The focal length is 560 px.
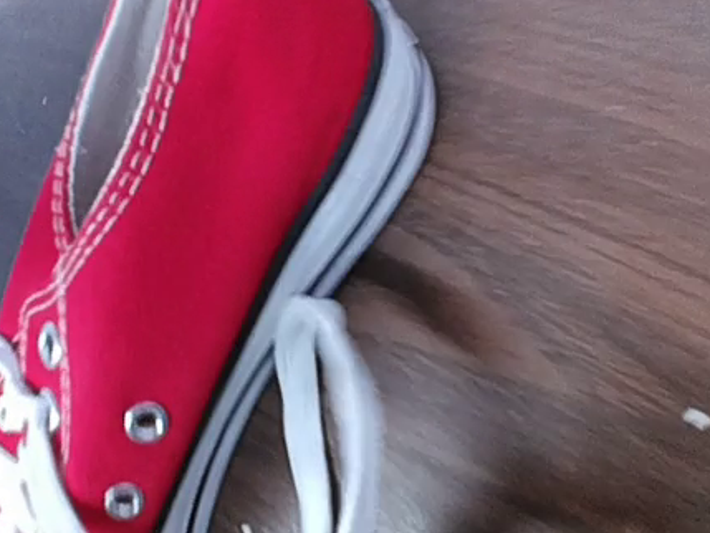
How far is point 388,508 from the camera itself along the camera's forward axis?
115mm

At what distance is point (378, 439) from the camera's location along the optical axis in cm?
11.1

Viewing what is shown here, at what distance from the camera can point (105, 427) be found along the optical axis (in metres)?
0.10

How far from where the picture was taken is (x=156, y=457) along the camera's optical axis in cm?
10.5

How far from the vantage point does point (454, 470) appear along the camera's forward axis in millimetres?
110

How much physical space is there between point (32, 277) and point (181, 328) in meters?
0.05

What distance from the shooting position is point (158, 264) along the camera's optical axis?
0.10m

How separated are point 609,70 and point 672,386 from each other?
67 mm

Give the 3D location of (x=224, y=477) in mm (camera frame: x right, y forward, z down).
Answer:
(-34, 137, 55)

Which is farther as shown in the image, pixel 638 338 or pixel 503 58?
pixel 503 58

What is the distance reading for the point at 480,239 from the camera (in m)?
0.12

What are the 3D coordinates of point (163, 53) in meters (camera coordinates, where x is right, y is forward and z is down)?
(-0.032, 0.088, -0.037)

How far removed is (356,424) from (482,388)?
0.087 ft

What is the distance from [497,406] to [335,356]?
3.5cm

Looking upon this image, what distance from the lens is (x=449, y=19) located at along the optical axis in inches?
5.22

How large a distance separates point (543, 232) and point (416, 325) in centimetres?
3.4

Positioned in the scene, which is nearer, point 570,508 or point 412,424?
point 570,508

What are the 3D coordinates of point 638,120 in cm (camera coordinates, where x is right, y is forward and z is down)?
(5.9, 10.5, -3.1)

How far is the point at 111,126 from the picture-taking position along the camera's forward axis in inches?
3.82

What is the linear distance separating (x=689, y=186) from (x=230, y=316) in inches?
3.71
